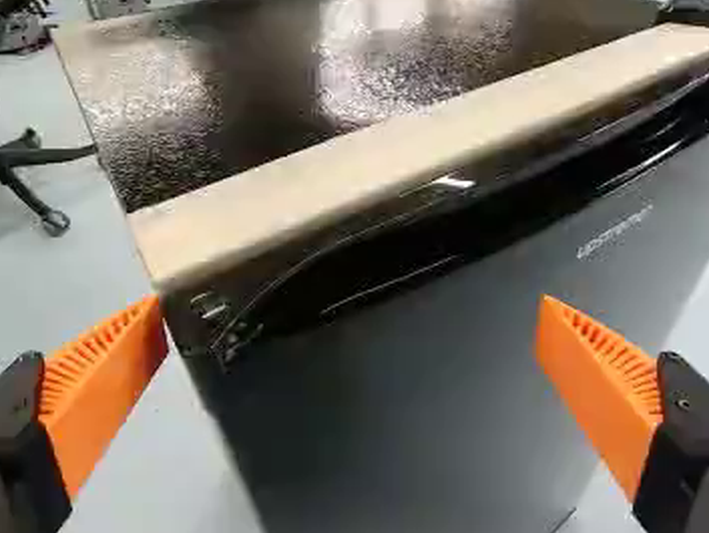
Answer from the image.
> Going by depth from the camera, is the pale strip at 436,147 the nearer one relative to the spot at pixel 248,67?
yes
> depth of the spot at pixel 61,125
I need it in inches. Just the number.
77.2
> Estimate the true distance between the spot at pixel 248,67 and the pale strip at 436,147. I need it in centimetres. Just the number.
16.6
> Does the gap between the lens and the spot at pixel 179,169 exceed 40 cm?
no
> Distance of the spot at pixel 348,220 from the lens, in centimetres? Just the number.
19.6
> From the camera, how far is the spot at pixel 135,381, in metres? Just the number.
0.166
